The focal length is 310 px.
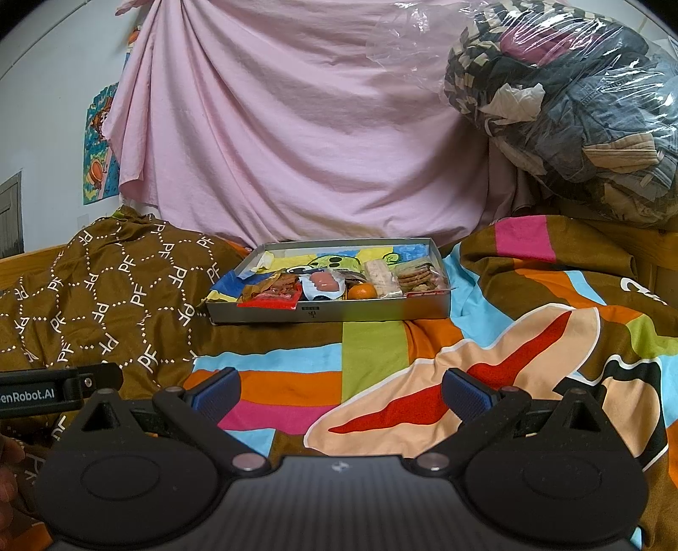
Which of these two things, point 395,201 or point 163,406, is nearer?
point 163,406

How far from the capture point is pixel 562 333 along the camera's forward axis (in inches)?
10.09

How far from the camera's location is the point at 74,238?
16.31 inches

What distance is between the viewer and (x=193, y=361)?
36.7 centimetres

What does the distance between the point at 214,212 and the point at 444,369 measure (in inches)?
21.24

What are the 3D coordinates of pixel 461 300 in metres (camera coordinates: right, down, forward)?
(0.168, 0.009, 0.421)

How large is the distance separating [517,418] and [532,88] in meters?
0.47

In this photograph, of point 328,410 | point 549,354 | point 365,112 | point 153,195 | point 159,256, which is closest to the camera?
point 549,354

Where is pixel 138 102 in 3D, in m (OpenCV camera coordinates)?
(-0.502, -0.475, 0.547)

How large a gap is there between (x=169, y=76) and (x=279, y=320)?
2.140 ft

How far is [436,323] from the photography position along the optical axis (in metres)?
0.37

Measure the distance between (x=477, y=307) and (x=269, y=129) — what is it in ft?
1.73

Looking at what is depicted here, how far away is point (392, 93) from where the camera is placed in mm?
561

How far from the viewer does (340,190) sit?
1.967ft

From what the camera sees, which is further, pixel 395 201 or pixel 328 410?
pixel 395 201

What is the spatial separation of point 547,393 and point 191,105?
776 millimetres

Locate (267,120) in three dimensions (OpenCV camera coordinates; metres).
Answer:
(-0.156, -0.366, 0.576)

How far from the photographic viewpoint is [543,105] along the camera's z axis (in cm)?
32.5

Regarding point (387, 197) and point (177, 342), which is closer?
point (177, 342)

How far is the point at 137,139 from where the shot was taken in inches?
22.32

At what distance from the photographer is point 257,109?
22.47 inches

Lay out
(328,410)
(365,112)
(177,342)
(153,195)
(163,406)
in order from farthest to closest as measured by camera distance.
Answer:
1. (153,195)
2. (365,112)
3. (177,342)
4. (328,410)
5. (163,406)

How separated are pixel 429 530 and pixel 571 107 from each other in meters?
0.49
